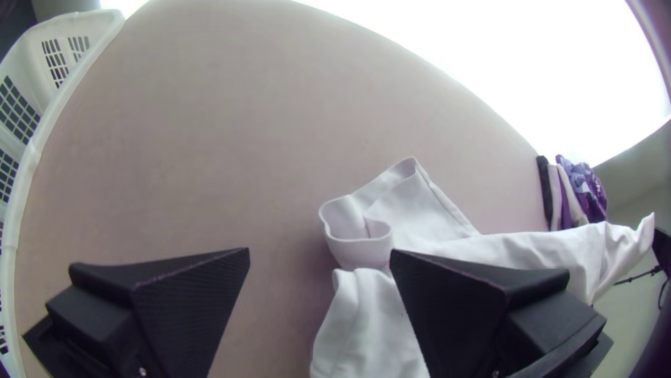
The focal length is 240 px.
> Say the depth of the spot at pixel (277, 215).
18.5 cm.
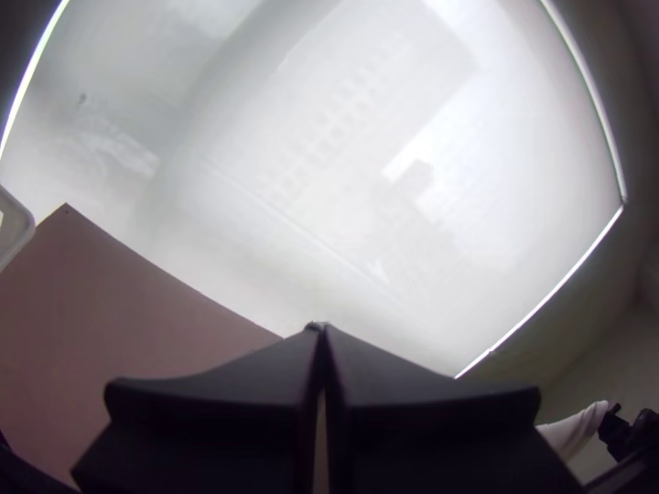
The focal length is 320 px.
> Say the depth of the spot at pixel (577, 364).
151.6 cm.
